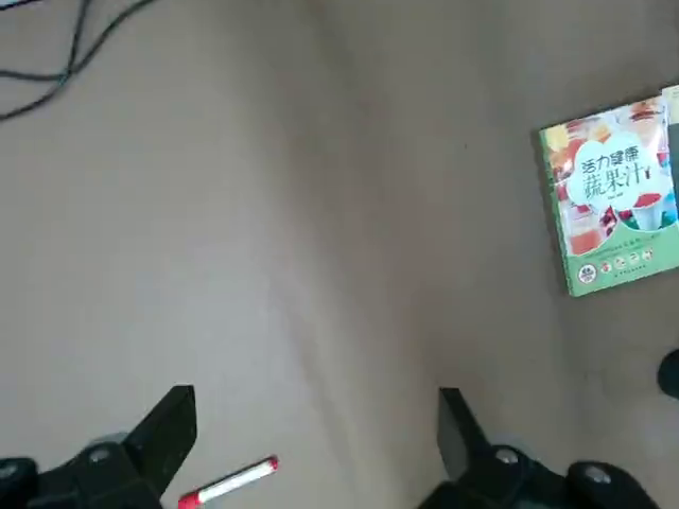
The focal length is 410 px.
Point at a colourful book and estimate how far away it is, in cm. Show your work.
Pixel: (607, 158)
Endpoints: (608, 110), (640, 277)
Apparent span = √((640 − 608)² + (277 − 110)²) = 170 px
Physical span ≈ 24.0 cm
Distance from the camera = focal length × physical span ÷ apparent span = 410 × 24.0 ÷ 170 = 57.9 cm
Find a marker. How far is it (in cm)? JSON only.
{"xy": [262, 469], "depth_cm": 57.4}
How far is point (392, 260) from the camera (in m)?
0.552
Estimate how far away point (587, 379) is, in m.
0.622
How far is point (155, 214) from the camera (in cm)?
50.4
